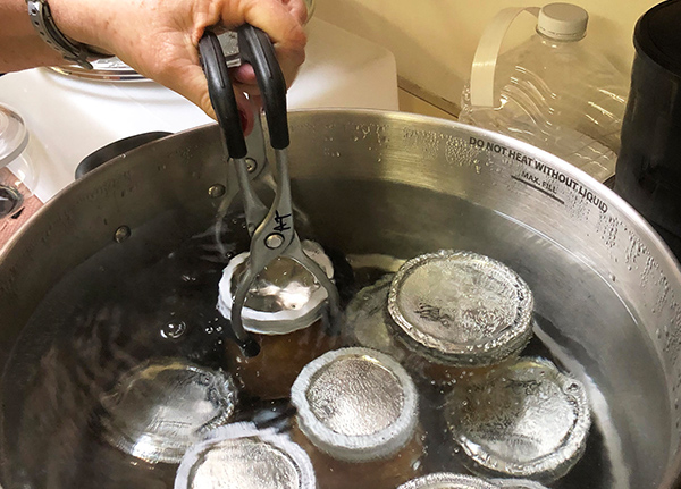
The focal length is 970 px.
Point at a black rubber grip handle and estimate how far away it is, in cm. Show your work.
Position in the image: (221, 94)
Endpoints: (206, 31), (238, 157)
Span in the image = sqrt((238 - 206)^2 + (157 - 31)^2) = 130 px
Real span: about 7.7 cm
Depth = focal length * real span / span in the image = 970 * 7.7 / 130 = 57.5 cm
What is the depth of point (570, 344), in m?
0.719
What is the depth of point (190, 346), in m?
0.747
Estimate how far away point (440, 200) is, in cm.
78.6
